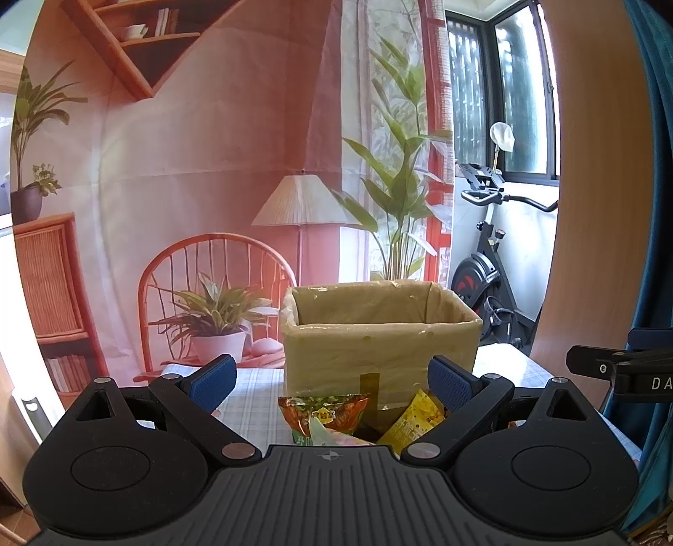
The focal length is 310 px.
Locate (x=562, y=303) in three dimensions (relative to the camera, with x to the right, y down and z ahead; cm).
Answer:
(58.1, 4.8, 63.5)

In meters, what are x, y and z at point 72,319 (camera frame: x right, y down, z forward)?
(-0.630, 0.085, 0.563)

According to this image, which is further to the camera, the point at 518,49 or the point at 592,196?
the point at 518,49

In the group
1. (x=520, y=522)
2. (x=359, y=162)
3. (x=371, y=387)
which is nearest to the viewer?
(x=520, y=522)

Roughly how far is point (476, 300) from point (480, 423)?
165.4cm

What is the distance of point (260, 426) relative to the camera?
0.513 metres

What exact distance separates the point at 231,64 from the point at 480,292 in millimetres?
1483

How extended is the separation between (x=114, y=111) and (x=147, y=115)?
0.279 feet

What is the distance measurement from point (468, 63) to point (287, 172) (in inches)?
80.66

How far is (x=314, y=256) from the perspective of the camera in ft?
2.564

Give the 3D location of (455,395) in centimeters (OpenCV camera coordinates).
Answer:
(4.7, 4.2, 10.7)

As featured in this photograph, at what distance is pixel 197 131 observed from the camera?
23.00 inches

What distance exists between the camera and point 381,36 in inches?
26.29

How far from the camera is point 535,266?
4.757ft

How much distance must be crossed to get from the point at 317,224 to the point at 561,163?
2.145ft

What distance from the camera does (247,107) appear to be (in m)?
0.609

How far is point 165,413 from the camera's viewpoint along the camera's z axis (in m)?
0.075

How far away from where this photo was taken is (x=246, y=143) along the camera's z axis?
635 millimetres

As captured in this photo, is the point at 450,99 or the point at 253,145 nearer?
the point at 253,145

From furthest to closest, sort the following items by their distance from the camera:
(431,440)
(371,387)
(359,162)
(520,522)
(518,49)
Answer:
(518,49) > (359,162) > (371,387) > (431,440) > (520,522)

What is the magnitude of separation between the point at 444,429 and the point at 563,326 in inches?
31.28

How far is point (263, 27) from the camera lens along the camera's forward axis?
55.0cm
